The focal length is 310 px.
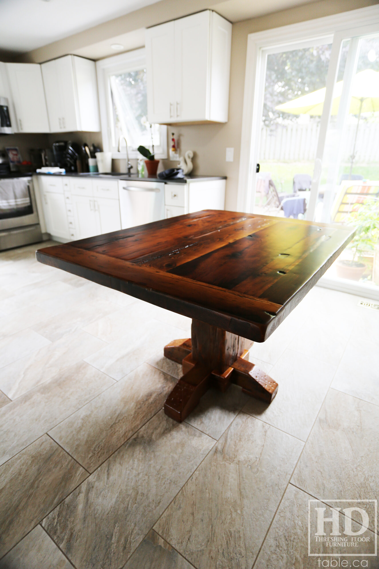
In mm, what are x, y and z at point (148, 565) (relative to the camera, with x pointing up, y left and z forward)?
(-805, 118, 896)

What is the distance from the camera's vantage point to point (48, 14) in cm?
304

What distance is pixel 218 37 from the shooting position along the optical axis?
8.77 feet

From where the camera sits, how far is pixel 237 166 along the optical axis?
122 inches

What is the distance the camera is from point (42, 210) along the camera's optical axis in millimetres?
4191

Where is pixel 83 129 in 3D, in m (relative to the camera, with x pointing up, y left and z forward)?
(1.95, 1.33, 3.93)

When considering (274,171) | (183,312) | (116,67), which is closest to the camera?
(183,312)

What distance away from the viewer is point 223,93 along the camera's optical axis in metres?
2.90

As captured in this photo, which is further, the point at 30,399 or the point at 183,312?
the point at 30,399

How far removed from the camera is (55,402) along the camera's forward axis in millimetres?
1504

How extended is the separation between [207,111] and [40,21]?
2.08 metres

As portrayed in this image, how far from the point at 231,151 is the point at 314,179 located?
0.86 metres

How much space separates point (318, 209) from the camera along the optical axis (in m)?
2.83

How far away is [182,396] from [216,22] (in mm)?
2948

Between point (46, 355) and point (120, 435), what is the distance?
0.81 meters

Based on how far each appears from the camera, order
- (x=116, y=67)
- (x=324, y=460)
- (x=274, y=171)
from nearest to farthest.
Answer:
(x=324, y=460)
(x=274, y=171)
(x=116, y=67)

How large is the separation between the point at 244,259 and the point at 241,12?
2.62 m

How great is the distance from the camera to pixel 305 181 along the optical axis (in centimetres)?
295

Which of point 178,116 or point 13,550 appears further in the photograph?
point 178,116

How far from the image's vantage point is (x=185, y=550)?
3.06 ft

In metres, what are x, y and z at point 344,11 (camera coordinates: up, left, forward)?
(2.00, -1.14, 2.29)

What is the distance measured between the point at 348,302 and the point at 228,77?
7.57 feet

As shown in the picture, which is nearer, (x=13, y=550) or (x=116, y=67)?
(x=13, y=550)
